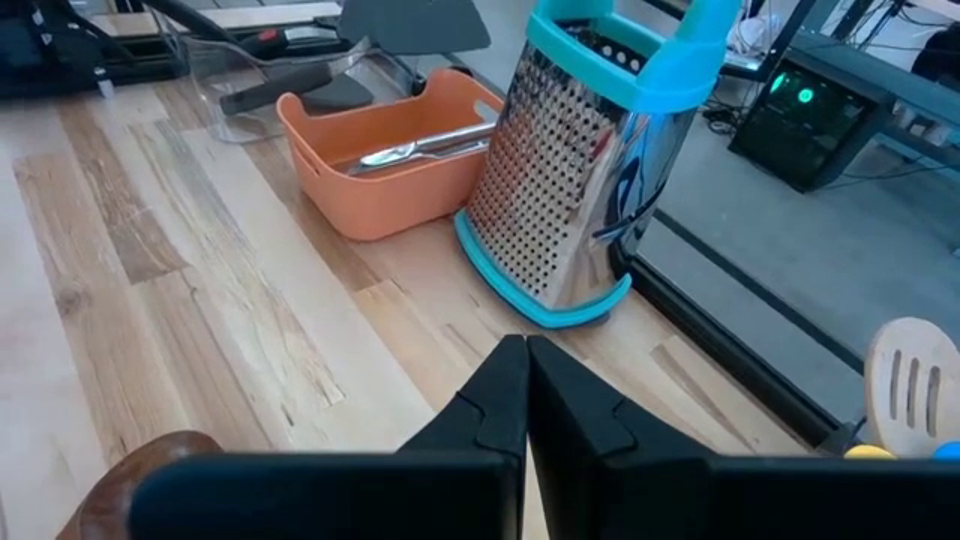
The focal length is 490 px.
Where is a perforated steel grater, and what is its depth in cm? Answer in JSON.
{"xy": [611, 84], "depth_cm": 27.6}
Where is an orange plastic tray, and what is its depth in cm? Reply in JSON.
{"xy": [375, 204], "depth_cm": 38.7}
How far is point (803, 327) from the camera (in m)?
1.767
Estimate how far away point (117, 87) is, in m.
0.521
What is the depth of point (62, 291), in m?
0.343
